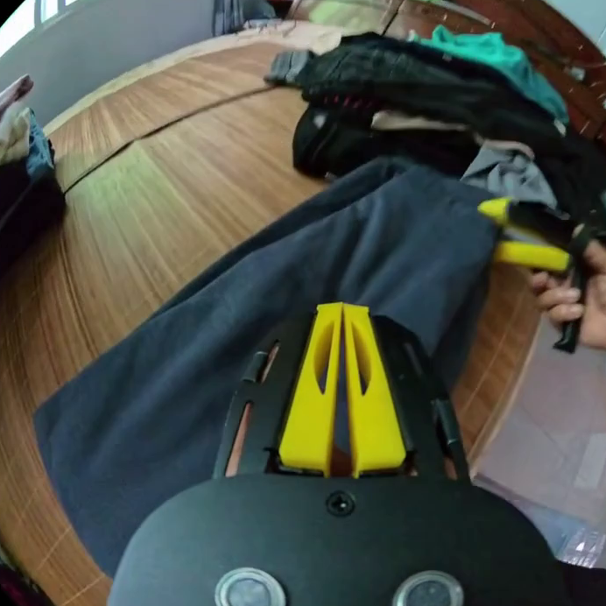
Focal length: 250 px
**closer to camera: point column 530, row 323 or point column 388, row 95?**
point column 530, row 323

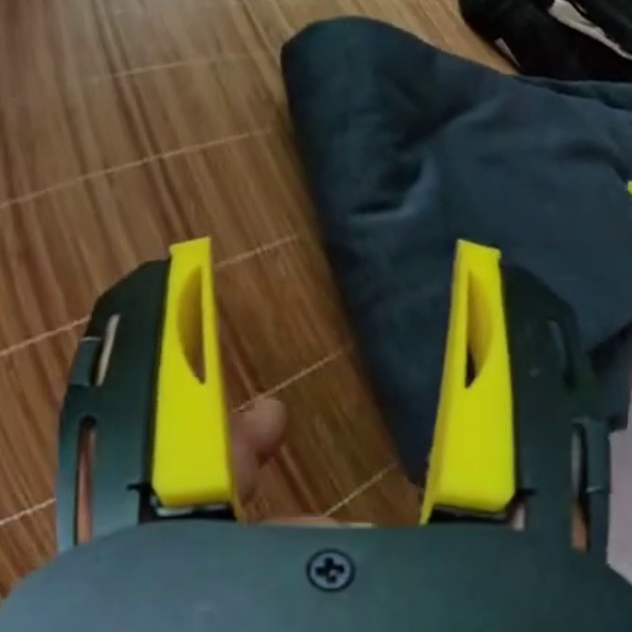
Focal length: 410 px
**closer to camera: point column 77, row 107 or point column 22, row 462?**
point column 22, row 462

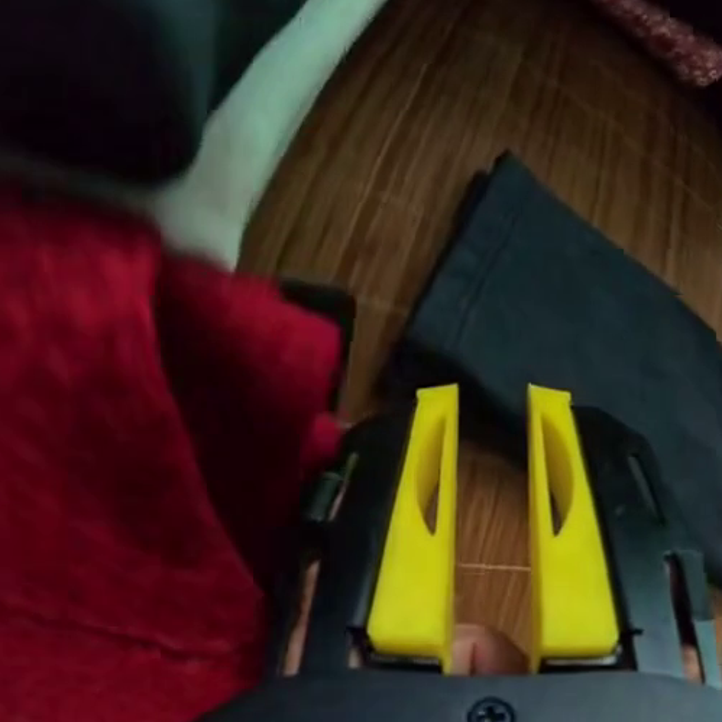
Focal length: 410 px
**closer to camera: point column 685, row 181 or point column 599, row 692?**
point column 599, row 692

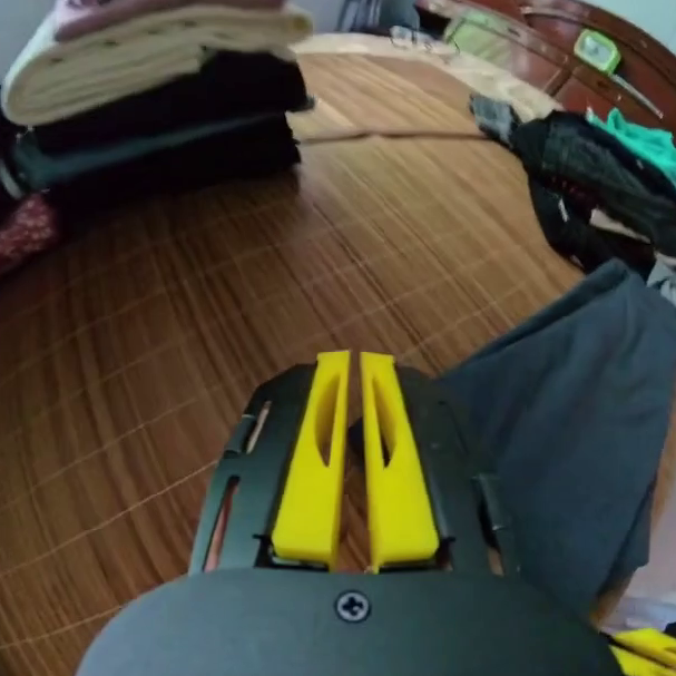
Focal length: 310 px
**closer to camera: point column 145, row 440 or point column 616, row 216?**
point column 145, row 440

